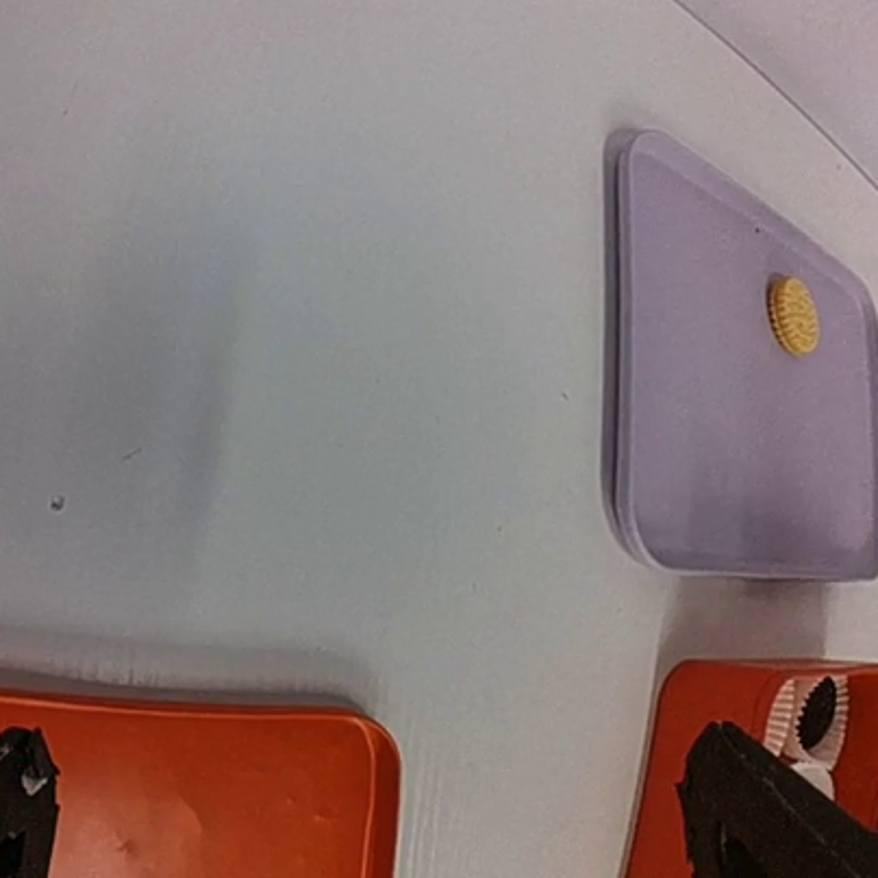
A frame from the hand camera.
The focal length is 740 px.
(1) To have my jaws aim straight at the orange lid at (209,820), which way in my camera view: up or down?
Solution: Down.
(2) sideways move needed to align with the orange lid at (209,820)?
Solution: Left 5.0 cm.
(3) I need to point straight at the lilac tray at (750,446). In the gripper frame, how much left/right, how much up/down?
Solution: Right 20.7 cm, down 9.1 cm.
